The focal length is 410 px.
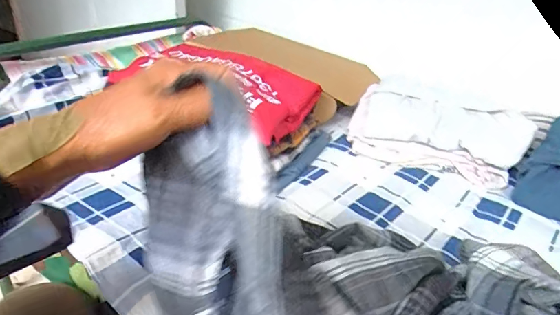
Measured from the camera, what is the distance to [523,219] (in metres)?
0.708

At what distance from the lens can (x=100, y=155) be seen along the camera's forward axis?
0.283 meters

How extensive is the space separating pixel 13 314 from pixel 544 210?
80.4 cm

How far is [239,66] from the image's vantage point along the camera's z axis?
0.814 metres

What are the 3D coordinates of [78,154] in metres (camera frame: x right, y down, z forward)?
(-0.134, -0.002, 0.276)

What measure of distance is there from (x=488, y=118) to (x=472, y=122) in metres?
0.031

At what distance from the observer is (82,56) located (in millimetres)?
1016

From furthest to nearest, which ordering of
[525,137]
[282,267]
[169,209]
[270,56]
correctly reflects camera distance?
1. [270,56]
2. [525,137]
3. [169,209]
4. [282,267]

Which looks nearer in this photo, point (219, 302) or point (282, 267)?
point (282, 267)

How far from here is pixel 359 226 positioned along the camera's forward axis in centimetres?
47.9

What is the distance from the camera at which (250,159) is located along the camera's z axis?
26.5 cm

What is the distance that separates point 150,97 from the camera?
10.97 inches

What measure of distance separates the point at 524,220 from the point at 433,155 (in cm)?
19.3

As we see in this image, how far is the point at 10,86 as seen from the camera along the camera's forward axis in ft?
2.824

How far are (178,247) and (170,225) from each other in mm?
18

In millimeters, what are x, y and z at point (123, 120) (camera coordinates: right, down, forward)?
(-103, -24, 274)

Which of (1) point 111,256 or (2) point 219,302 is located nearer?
(2) point 219,302

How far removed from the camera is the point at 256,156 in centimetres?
26.5

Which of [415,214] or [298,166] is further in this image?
[298,166]

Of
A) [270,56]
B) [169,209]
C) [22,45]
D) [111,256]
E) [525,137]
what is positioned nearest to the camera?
[169,209]

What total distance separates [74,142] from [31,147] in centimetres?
2.6

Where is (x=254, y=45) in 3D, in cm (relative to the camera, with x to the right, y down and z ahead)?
(-7.3, -31.7, 116.7)

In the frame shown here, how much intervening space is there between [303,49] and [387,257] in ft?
2.906
